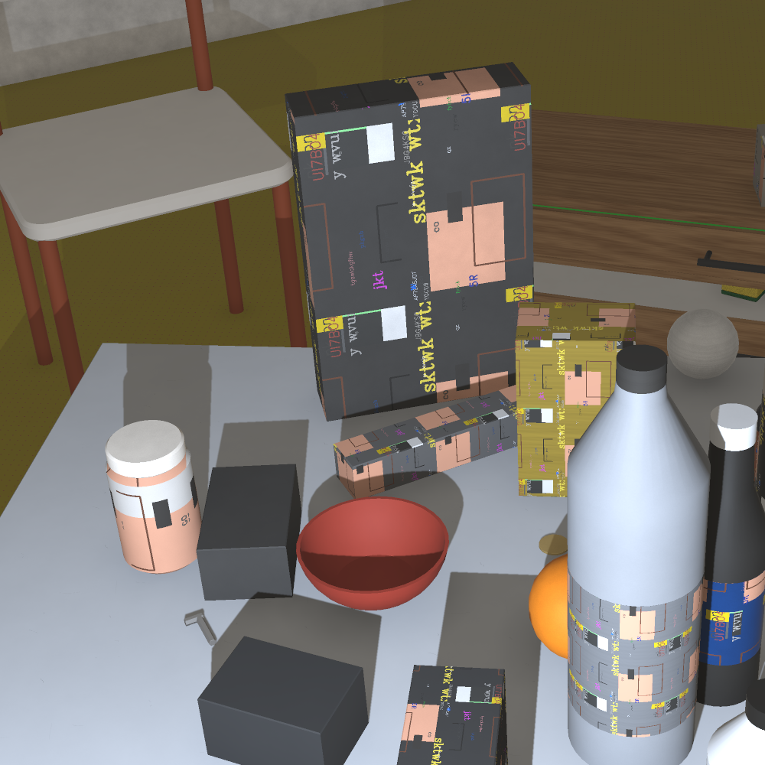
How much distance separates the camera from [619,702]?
0.982 meters

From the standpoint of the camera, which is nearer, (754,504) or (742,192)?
(754,504)

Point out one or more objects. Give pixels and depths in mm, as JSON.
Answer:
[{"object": "hex key", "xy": [202, 626], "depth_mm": 1169}, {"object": "bottle", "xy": [732, 562], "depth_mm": 995}]

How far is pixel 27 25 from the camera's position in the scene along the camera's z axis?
3.989 meters

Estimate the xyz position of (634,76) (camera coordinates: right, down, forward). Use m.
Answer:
(0.639, -0.775, 3.787)

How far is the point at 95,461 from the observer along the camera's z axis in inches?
54.25

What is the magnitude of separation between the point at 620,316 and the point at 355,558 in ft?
0.967

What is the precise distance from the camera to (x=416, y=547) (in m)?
1.219

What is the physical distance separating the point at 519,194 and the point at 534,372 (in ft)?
0.614

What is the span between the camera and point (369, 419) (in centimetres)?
140.5

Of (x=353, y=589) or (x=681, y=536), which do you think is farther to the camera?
(x=353, y=589)

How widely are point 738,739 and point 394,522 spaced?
0.427 meters

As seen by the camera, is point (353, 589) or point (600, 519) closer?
point (600, 519)

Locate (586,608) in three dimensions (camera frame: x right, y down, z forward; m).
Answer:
(0.131, 0.145, 0.957)

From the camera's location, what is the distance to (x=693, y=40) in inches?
156.29

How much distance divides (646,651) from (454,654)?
0.702 feet

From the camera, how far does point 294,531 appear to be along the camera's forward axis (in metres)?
1.234

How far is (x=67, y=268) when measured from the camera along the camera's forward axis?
3120 mm
